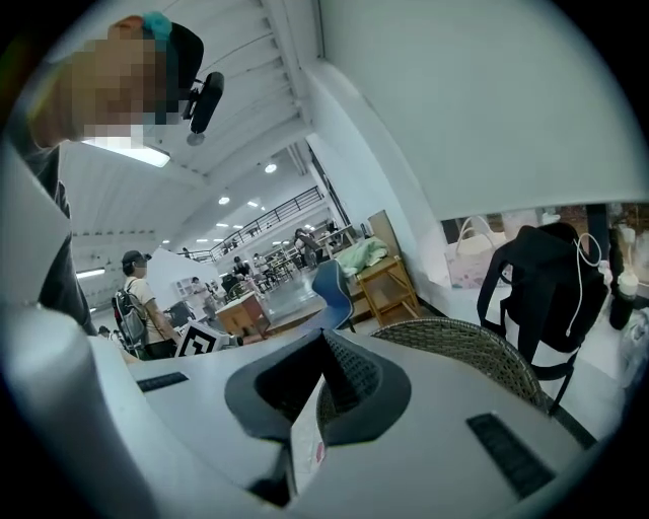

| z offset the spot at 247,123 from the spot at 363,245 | 39cm. |
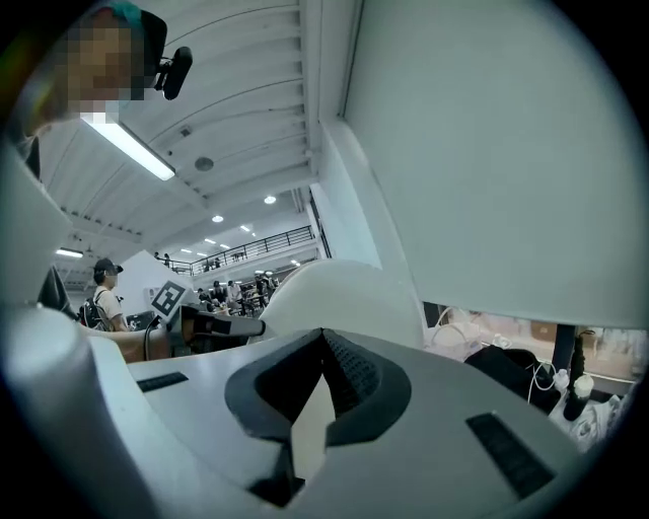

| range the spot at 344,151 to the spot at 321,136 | 53cm. |
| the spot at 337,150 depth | 115cm. |
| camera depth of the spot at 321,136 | 141cm. |
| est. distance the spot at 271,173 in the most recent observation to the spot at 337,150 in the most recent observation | 143cm. |
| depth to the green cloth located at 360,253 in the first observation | 108cm. |
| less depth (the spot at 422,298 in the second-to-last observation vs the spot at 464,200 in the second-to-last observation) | The spot at 464,200 in the second-to-last observation. |
